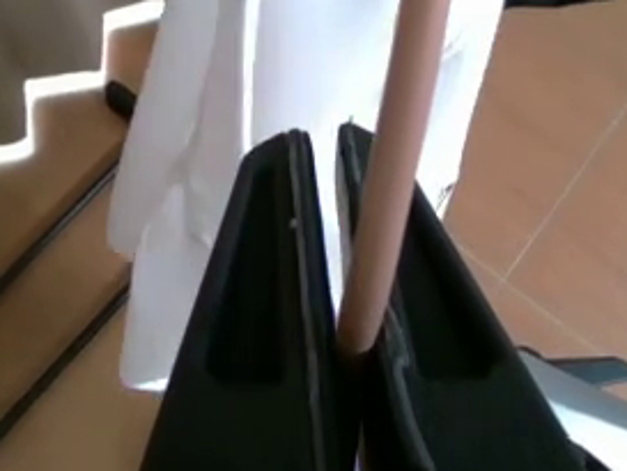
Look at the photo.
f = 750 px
Is the distance from the camera to pixel (76, 469) smaller than the distance from the camera to pixel (122, 111)?
(A) Yes (B) No
-> A
